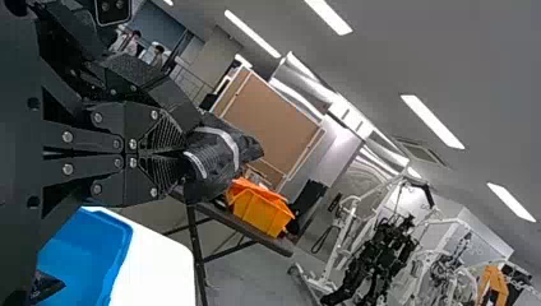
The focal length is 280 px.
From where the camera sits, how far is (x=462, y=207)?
5.775 metres

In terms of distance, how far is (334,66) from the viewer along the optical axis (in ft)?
13.144

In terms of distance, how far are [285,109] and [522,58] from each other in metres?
2.430

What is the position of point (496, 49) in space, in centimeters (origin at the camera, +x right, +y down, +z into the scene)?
(167.0, -77.4, 206.6)

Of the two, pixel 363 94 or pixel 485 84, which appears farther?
pixel 363 94

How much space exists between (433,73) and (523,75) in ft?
2.477

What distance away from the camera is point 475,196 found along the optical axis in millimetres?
5406

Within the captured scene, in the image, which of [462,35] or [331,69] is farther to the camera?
[331,69]

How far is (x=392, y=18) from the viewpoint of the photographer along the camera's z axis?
2442 millimetres

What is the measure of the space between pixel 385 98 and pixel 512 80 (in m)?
1.759

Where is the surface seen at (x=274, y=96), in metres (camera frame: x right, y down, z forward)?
(0.002, -0.741, 3.700)

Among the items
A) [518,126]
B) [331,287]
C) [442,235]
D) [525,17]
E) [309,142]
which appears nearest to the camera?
[525,17]

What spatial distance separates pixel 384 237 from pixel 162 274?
8.434 feet

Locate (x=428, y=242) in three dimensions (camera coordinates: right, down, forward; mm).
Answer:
(3141, 1872, 5640)

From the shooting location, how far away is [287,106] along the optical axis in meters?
3.782

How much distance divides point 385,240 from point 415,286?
6.646ft

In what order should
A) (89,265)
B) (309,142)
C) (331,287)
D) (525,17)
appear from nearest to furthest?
1. (89,265)
2. (525,17)
3. (331,287)
4. (309,142)

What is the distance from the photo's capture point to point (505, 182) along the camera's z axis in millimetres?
4082

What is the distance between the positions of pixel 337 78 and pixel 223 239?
297.6 cm

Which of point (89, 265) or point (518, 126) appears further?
point (518, 126)

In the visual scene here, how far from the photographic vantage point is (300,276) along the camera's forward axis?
3.184m

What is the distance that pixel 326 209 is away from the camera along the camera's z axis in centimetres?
520.9

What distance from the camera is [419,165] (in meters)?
5.707
